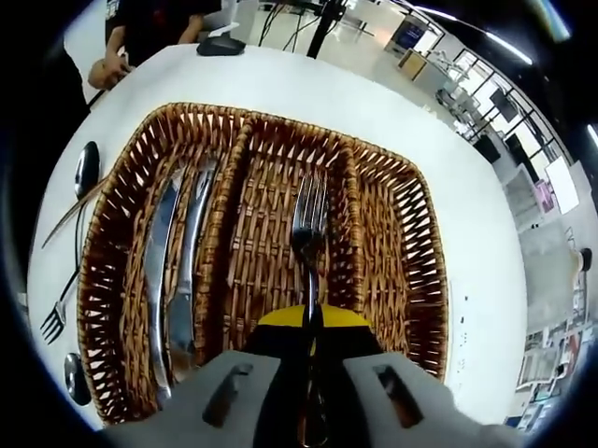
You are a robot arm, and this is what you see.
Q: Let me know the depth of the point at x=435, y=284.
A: 5.2 in
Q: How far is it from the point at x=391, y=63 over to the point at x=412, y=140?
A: 217.6 in
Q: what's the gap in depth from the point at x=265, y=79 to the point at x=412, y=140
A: 2.0 in
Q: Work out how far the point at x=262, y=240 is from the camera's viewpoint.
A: 5.6 in
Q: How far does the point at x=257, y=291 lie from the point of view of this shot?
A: 4.9 in
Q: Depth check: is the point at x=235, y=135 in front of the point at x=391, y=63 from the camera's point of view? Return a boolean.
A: true
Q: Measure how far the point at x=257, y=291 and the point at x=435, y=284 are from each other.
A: 5.5 in
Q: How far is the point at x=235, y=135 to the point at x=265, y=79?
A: 6.7 in
